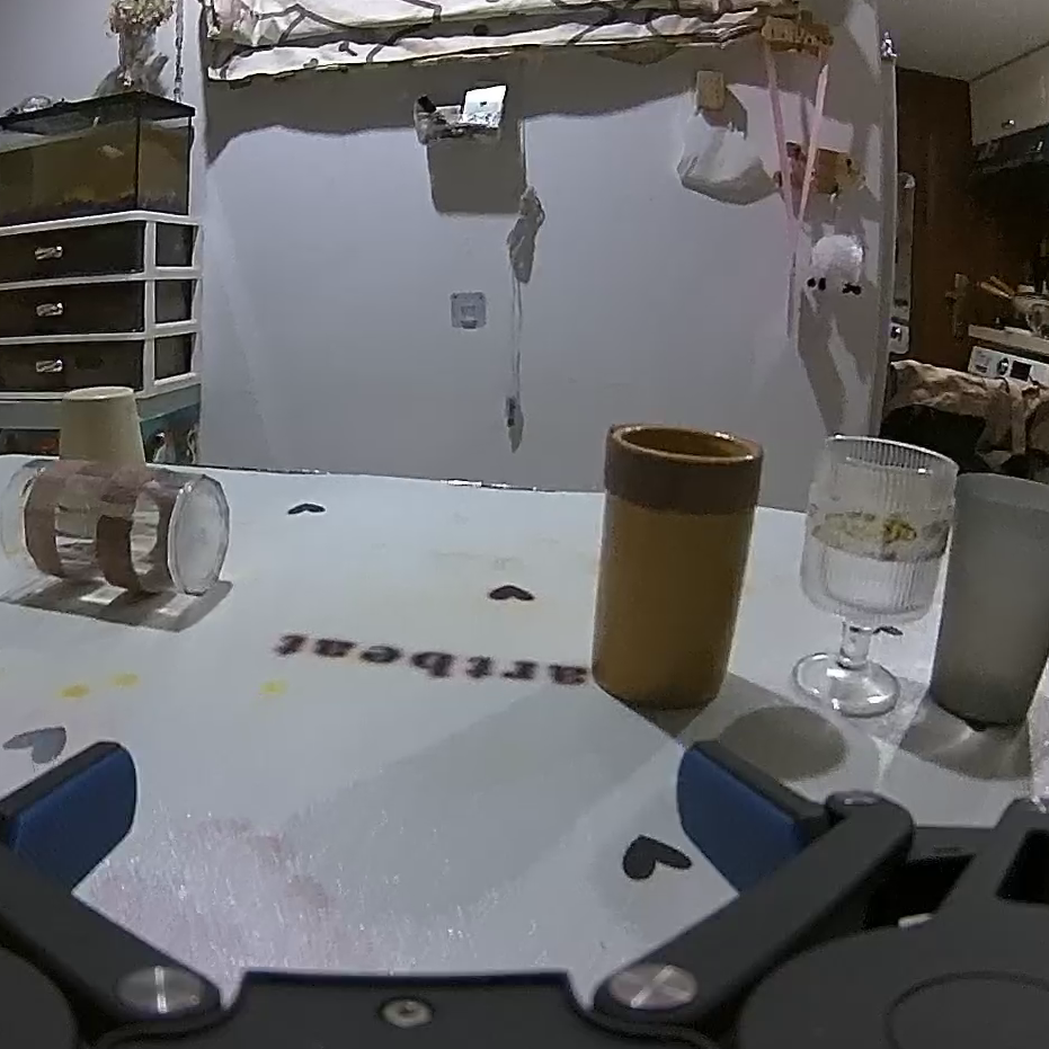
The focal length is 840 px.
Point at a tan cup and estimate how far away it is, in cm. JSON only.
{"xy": [679, 504], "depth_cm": 34.0}
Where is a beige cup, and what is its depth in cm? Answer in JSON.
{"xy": [98, 423], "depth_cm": 57.0}
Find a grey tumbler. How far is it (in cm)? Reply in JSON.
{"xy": [1018, 534], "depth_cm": 31.1}
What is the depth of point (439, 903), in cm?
24.9
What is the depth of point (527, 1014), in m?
0.053
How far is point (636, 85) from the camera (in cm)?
110.9
